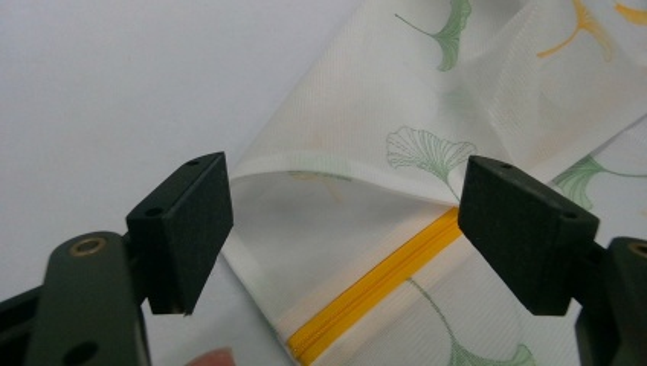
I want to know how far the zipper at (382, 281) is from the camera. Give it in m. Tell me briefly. 0.141 meters from the camera.
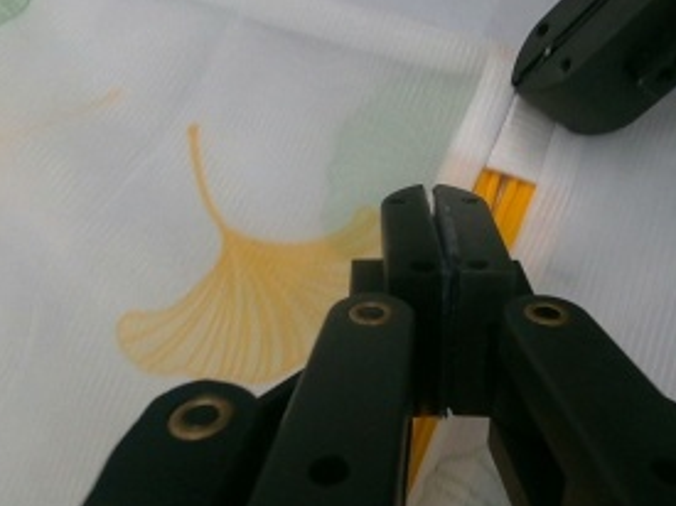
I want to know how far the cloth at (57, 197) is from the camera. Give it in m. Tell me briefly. 0.123 meters from the camera.
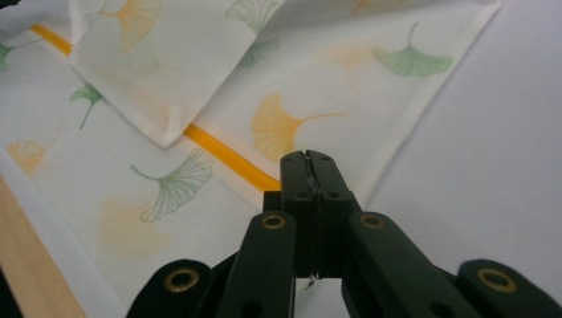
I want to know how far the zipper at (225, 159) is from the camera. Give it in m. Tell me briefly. 0.183 meters from the camera.
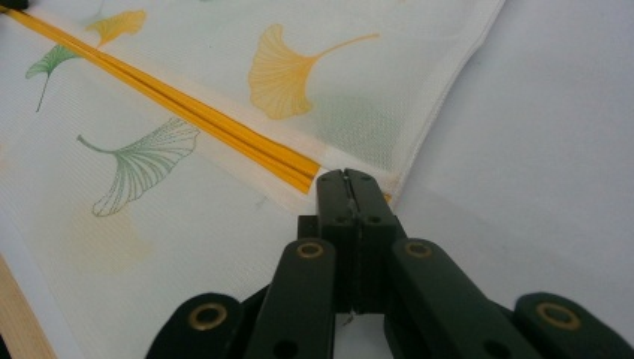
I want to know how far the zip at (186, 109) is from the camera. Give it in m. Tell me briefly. 0.155 meters from the camera.
